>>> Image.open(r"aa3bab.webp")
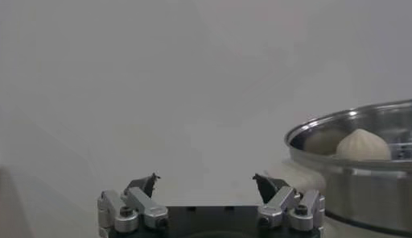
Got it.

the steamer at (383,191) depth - 265 millimeters.
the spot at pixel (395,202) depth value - 262 millimeters.
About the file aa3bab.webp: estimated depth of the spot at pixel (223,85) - 638 millimeters.
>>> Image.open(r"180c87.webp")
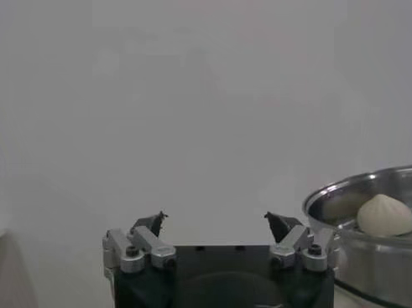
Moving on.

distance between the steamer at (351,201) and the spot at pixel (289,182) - 206 millimeters.
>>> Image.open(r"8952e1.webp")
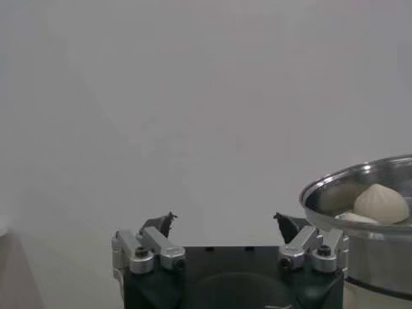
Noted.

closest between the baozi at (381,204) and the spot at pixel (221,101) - The baozi at (381,204).
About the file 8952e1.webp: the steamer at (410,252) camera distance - 252 millimeters.
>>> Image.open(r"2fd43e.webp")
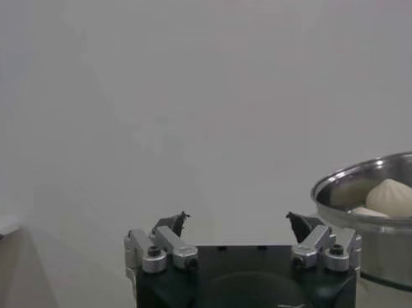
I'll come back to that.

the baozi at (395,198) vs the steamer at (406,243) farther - The baozi.
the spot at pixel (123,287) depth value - 691 millimeters.
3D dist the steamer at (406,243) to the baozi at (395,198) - 163 millimeters.
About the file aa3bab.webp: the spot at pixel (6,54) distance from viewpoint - 577 millimeters.
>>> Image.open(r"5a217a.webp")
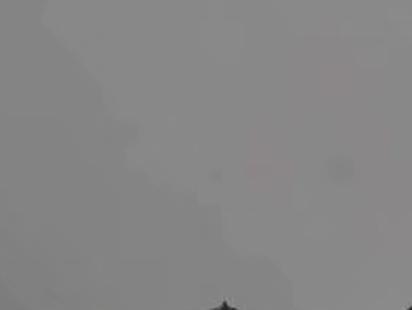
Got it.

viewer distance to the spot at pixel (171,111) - 636 millimeters.
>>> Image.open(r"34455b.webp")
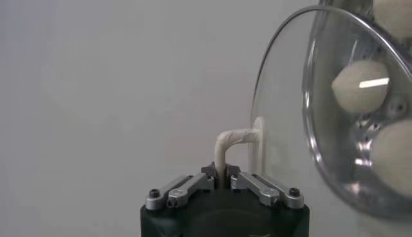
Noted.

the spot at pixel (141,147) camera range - 533 millimeters.
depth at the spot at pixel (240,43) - 535 millimeters.
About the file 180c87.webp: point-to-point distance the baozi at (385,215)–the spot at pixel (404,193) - 79 millimeters.
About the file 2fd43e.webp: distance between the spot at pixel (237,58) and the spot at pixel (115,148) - 344 millimeters.
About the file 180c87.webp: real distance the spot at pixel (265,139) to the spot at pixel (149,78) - 298 millimeters.
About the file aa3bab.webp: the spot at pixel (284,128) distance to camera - 668 millimeters.
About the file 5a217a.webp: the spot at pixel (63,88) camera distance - 647 millimeters.
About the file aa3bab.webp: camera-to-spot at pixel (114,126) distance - 628 millimeters.
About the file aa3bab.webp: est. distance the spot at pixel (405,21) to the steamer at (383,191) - 569 millimeters.
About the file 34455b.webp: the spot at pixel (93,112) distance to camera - 534 millimeters.
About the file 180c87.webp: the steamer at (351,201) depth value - 454 millimeters.
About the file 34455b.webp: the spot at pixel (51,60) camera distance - 533 millimeters.
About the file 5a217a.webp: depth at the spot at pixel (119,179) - 645 millimeters.
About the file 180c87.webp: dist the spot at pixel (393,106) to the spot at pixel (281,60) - 284 millimeters.
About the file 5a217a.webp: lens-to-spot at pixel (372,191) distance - 614 millimeters.
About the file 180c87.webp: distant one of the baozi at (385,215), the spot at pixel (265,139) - The spot at pixel (265,139).
